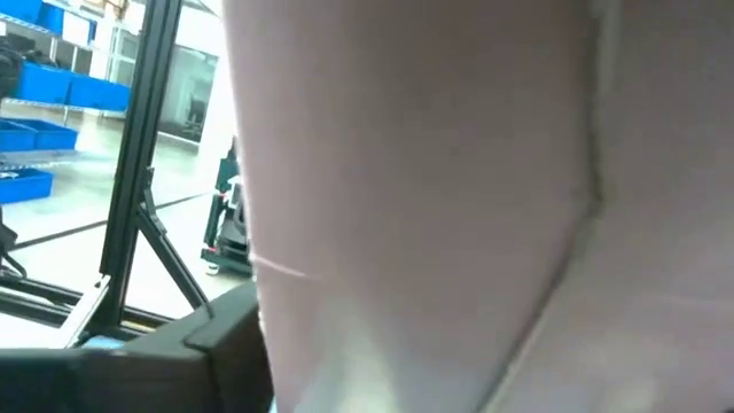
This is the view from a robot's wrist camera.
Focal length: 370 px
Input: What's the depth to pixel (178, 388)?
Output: 0.05 m.
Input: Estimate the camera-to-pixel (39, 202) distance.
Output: 2.98 m.
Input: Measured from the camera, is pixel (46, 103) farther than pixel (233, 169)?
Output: Yep.
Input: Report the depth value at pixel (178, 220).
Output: 3.23 m.
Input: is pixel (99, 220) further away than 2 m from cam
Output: Yep.
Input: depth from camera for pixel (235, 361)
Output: 0.07 m.
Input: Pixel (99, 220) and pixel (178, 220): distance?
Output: 0.58 m.
